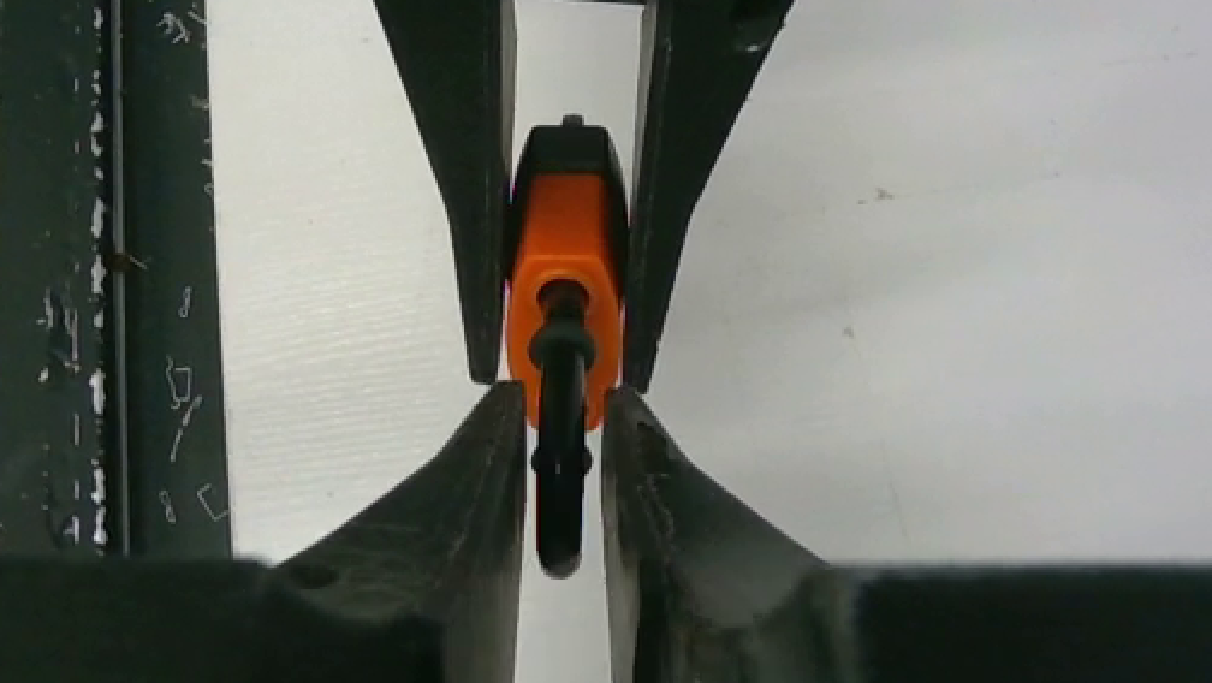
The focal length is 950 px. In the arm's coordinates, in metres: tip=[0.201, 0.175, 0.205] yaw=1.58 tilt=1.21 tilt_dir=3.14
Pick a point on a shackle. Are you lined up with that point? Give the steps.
Shackle: pixel (561, 453)
Where the gripper would land if lowered vertically: (564, 409)
Error right in the image ≈ -0.001 m
Error up in the image ≈ -0.009 m
Image right, in the arm's axes = (cos(yaw), sin(yaw)) = (cos(1.58), sin(1.58)) = (-0.009, 1.000)
Image up, in the arm's axes = (-sin(yaw), cos(yaw)) = (-1.000, -0.009)
Move = error right * image right + error up * image up = -0.001 * (-0.009, 1.000) + (-0.009) * (-1.000, -0.009) = (0.009, -0.001) m
Goal = tip + move = (0.201, 0.175) + (0.009, -0.001) = (0.210, 0.174) m
Length of the move = sqrt(0.009^2 + (-0.001)^2) = 0.009 m
Lined up (within 0.02 m)? 0.009 < 0.02, so yes
